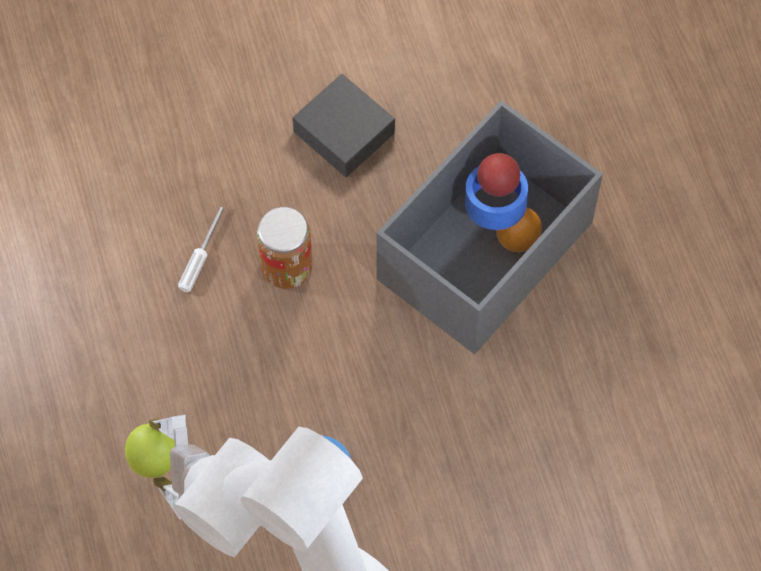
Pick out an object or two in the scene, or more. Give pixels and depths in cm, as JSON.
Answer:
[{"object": "screwdriver", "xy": [197, 260], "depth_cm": 331.0}, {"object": "box", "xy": [343, 125], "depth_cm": 337.7}]

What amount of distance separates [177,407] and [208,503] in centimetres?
50.7

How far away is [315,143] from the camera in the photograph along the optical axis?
3392 mm

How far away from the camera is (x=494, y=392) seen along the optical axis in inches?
127.67

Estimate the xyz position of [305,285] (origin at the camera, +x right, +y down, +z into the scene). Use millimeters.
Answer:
(-119, 1, 3317)

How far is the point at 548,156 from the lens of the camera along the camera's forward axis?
3.27m

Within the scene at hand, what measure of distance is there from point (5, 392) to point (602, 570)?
37.58 inches

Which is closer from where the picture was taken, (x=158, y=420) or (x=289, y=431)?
(x=158, y=420)

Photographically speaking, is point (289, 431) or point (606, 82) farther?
point (606, 82)

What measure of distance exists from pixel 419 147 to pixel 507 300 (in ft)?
1.13

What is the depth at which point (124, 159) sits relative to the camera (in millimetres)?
3410

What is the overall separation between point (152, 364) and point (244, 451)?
20.82 inches

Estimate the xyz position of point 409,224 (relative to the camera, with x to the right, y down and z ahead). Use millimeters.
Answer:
(45, -94, 3253)

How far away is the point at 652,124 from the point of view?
343.6 cm

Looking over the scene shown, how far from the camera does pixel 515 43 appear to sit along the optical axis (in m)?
3.50

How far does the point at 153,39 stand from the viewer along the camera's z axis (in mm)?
3502

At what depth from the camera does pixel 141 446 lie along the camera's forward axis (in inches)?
118.61
